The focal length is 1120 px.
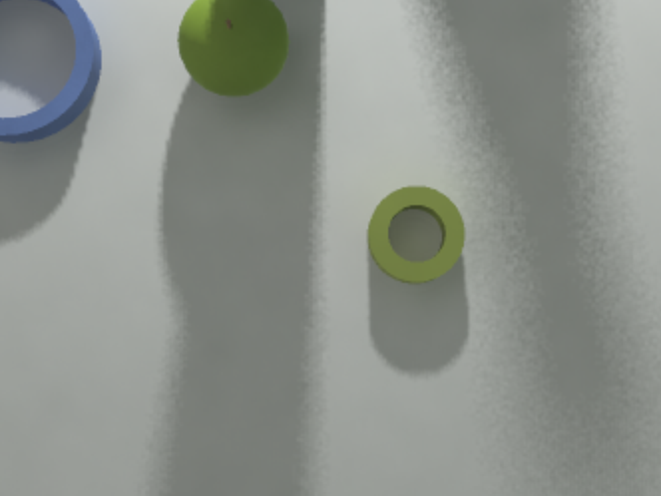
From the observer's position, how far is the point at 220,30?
0.59m

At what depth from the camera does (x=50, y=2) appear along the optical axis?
642 mm

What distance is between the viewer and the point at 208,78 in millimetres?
604

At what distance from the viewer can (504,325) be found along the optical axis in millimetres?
636

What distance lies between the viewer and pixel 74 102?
0.62 m

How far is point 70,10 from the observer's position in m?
0.62

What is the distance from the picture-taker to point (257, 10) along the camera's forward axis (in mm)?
596

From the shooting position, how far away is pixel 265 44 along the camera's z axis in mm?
597

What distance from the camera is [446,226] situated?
621mm
